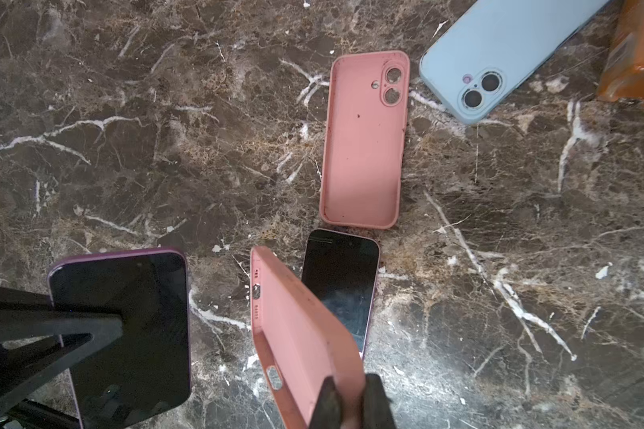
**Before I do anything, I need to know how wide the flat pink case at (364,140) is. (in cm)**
Around 7.6 centimeters across.

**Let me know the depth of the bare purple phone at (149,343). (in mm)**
The bare purple phone at (149,343) sits about 203 millimeters away.

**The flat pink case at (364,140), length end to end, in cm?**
15.6 centimeters.

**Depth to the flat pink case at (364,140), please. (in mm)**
Its depth is about 252 millimeters.

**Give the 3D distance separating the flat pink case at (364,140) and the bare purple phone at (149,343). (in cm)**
They're about 23.5 centimeters apart.

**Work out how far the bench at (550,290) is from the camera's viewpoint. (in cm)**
21.9 centimeters.

